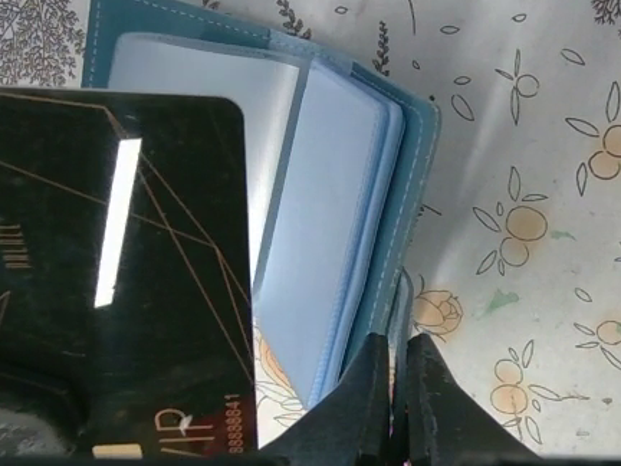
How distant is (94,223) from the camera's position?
10.1 centimetres

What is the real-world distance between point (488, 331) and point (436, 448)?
0.131 metres

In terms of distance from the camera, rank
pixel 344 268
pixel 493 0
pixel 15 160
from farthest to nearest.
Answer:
pixel 493 0, pixel 344 268, pixel 15 160

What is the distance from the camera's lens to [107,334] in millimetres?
109

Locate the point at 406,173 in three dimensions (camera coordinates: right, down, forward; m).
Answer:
(0.022, -0.014, 0.143)

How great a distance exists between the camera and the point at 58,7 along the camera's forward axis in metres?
0.264

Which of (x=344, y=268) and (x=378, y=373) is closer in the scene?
(x=378, y=373)

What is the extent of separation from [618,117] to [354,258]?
8.8 centimetres

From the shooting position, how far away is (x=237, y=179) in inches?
3.98

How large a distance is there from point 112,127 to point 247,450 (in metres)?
0.068

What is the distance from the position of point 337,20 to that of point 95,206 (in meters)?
0.132

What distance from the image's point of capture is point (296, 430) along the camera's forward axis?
8.9 centimetres

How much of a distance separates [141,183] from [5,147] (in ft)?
0.059

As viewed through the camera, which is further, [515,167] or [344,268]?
[515,167]

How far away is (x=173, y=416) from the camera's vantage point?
0.118 metres

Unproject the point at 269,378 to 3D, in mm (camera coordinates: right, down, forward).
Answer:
(-16, 58, 250)

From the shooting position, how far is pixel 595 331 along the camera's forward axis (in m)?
0.183

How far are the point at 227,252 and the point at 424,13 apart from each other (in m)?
0.121

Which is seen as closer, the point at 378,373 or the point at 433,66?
the point at 378,373

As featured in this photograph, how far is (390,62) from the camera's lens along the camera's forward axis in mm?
200

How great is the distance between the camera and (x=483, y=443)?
79mm

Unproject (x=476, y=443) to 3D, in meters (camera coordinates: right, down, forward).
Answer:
(0.022, 0.028, 0.079)

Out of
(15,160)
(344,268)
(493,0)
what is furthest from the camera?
(493,0)
